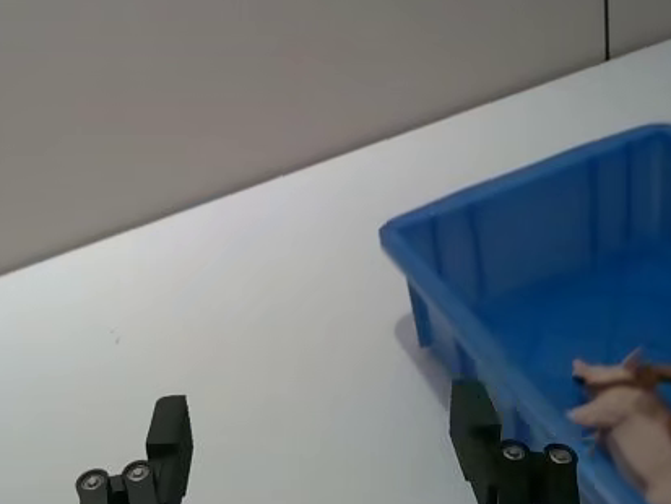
(1) How far into the scene is point (241, 67), counting from the camera? Answer in a sentence.
Solution: The depth of point (241, 67) is 19.4 in.
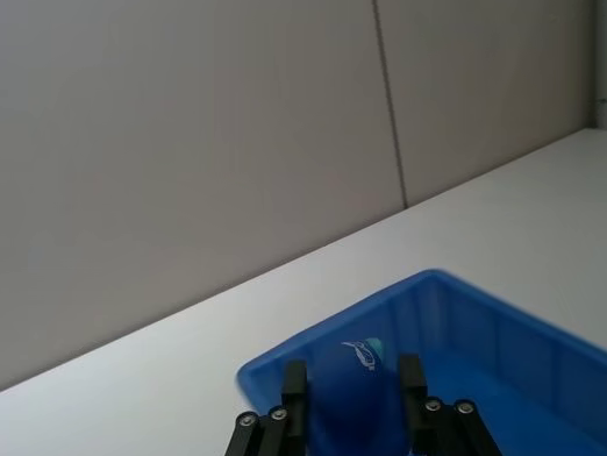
(2) How far into the scene is point (141, 413), counting from the camera? Answer in a sentence.
Solution: The depth of point (141, 413) is 15.0 in.
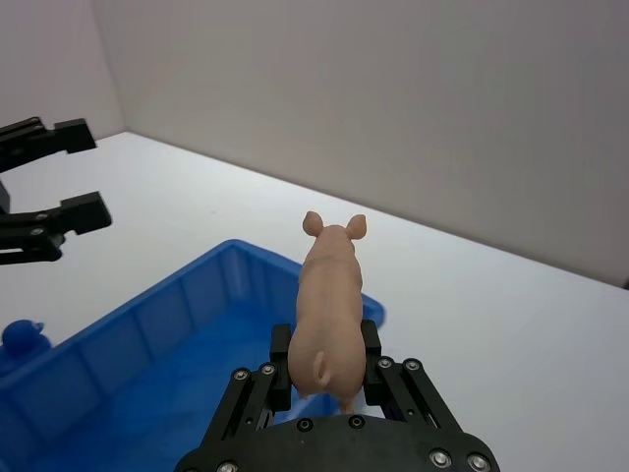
(3) How far into the scene is point (492, 196), counting from the camera? Answer in a sentence.
Solution: The depth of point (492, 196) is 17.8 in.
